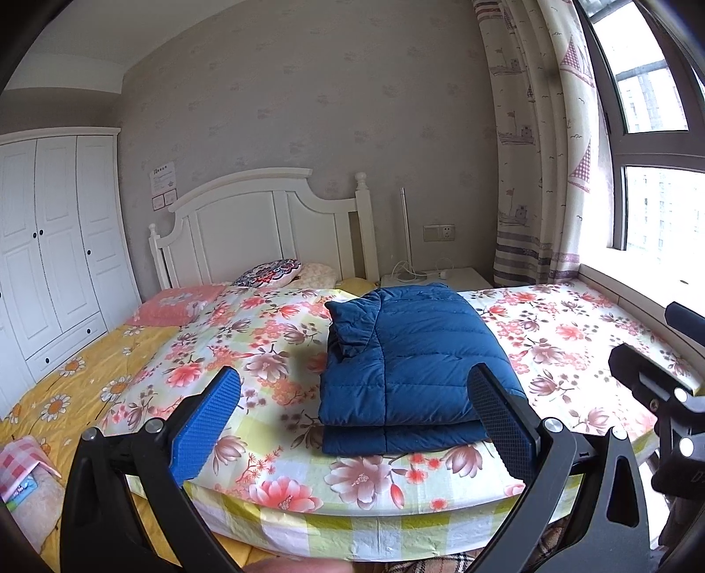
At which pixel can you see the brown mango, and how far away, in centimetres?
I can't find the brown mango in this picture.
Give a pixel on a floral bedspread, and its distance along the optical axis in centimetres.
x=273, y=335, 53 centimetres
the depth at the surface at x=126, y=273 in centimetres? Round it.
159 centimetres
Tell me if the surface at x=372, y=378 is nearer to the camera than 10 centimetres.
No
How far is the white headboard seen at x=264, y=228 beyond the surface at x=464, y=143 as seen from the camera in centimetres? Round it.
23 centimetres
